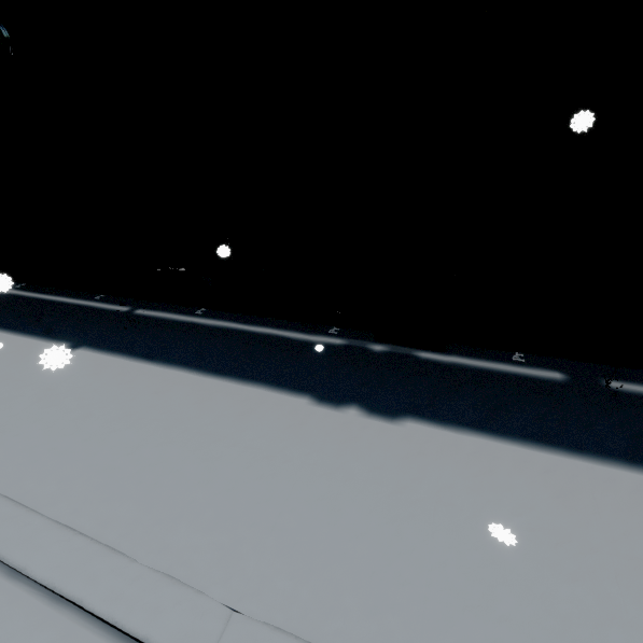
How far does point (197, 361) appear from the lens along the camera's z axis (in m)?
5.01

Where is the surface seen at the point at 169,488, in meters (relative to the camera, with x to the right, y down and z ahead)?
(-1.45, 1.60, 3.34)

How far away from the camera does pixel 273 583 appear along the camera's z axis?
261 cm

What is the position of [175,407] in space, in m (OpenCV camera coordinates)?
(-1.79, 1.06, 4.25)

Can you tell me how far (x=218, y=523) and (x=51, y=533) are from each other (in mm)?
1452

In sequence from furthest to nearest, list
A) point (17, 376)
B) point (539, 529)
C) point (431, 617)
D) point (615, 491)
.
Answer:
point (17, 376) > point (615, 491) > point (539, 529) > point (431, 617)

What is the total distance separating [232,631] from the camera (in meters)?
2.36

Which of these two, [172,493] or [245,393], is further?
[245,393]

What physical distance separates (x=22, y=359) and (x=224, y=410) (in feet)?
12.4

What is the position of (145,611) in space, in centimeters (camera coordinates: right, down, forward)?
(-125, 207, 250)

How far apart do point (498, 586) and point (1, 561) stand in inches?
162

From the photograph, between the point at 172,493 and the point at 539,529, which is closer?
the point at 539,529

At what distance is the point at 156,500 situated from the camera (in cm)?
325

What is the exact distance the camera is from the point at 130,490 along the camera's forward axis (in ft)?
11.1

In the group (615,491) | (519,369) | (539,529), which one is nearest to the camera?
(539,529)

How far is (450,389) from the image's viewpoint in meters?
4.10

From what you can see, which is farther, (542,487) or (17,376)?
(17,376)

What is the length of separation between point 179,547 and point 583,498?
3405mm

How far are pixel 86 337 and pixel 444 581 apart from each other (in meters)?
6.07

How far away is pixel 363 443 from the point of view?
141 inches

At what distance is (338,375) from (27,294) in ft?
24.3

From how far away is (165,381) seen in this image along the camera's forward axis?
15.3 feet

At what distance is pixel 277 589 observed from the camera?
257 centimetres
